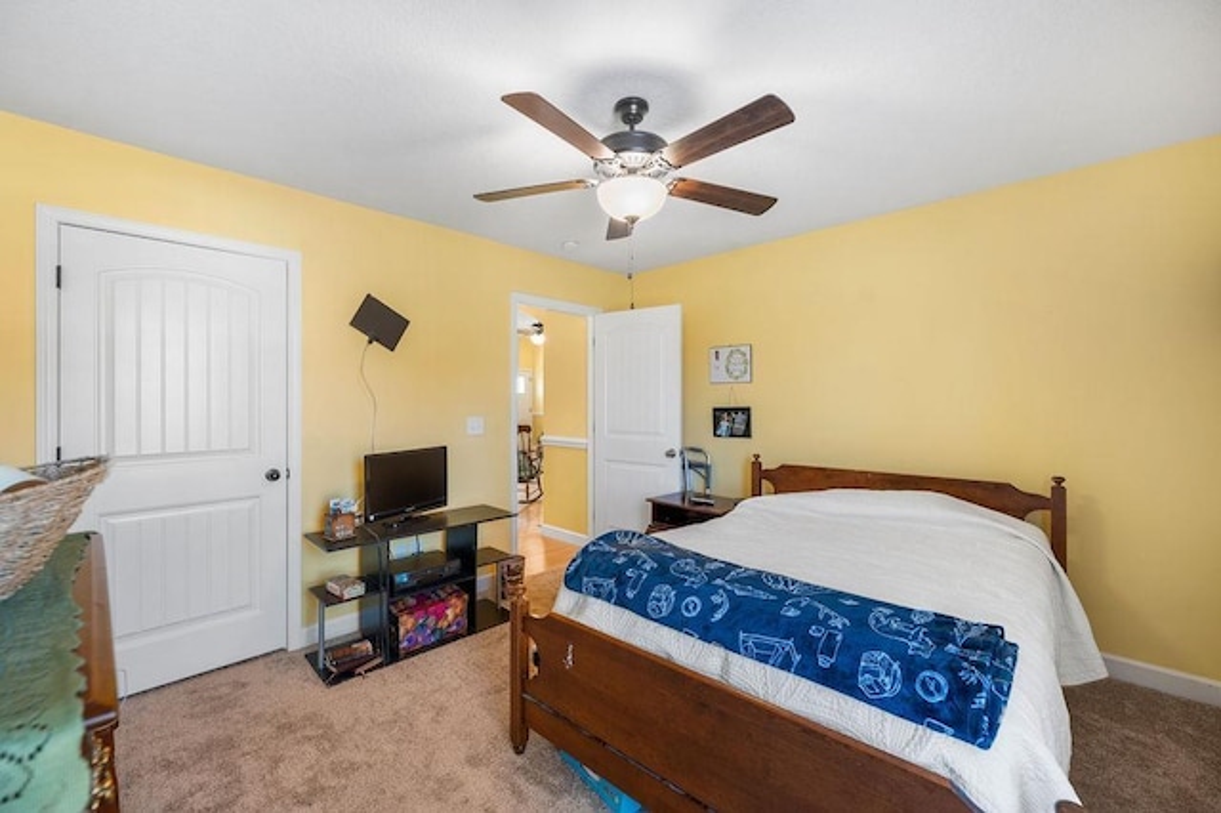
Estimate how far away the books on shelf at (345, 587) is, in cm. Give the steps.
Edge pixels: (324, 586), (365, 586)
Physical size ≈ 21.3 cm
Size in the image = 365 - 324 = 41 px
Focal length ≈ 530 px
Distance = focal length · physical size / size in the image = 530 · 21.3 / 41 = 275.3 cm
